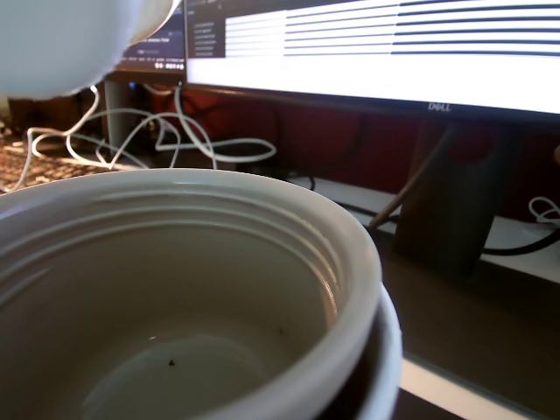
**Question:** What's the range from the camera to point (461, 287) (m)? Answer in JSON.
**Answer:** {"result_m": 0.293}

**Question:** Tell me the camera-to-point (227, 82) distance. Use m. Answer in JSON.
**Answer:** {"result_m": 0.353}

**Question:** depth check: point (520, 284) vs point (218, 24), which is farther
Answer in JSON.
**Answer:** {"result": "point (218, 24)"}

